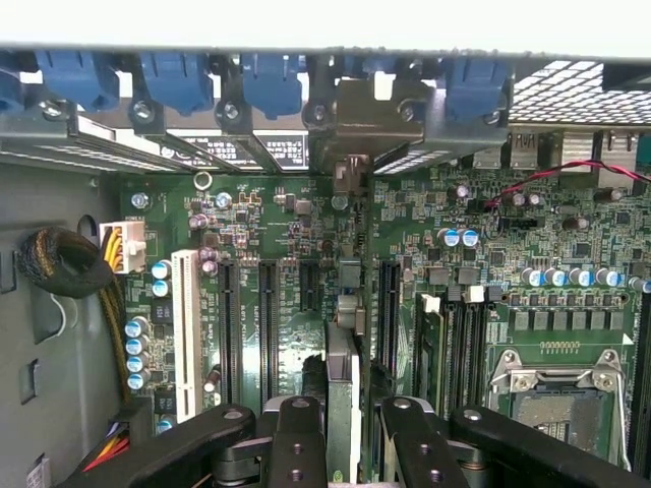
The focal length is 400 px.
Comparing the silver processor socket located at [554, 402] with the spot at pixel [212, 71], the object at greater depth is the silver processor socket located at [554, 402].
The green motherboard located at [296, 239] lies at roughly 8.1 inches from the camera.
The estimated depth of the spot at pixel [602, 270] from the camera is 8.3 inches.
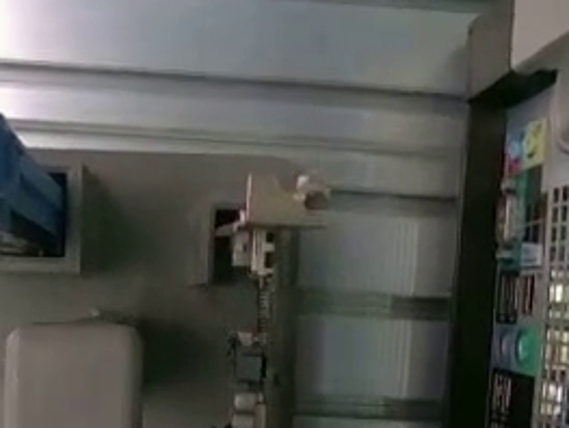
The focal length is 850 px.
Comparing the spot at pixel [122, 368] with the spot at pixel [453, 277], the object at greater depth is the spot at pixel [453, 277].
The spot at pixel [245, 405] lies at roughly 10.0 inches from the camera.
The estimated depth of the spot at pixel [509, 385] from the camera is 11.9 inches.
